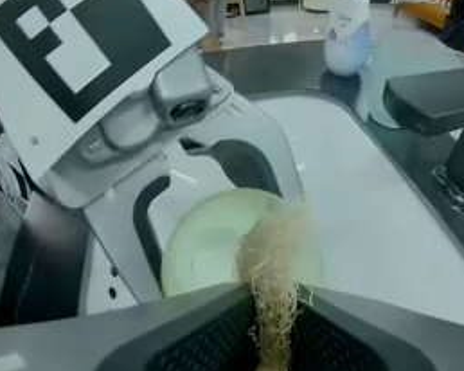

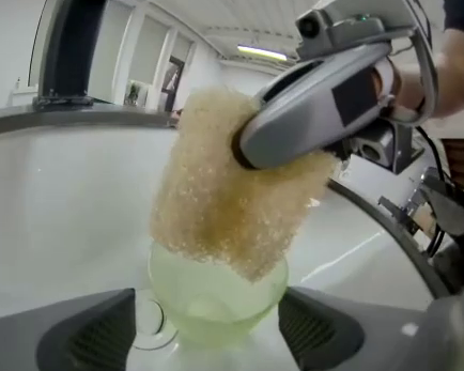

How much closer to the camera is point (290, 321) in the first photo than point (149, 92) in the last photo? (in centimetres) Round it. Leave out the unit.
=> 317
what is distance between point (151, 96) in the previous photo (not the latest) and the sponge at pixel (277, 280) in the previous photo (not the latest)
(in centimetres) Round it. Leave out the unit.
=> 9
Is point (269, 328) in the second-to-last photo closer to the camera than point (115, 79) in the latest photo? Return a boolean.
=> True
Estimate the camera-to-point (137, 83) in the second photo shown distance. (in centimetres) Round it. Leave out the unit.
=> 289
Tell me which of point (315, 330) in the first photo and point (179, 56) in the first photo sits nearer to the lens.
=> point (315, 330) in the first photo
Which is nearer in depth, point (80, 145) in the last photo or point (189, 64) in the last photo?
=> point (80, 145) in the last photo
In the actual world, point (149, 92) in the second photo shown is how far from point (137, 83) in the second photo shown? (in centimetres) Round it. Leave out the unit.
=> 38
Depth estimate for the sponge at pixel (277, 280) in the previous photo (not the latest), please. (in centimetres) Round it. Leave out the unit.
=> 10
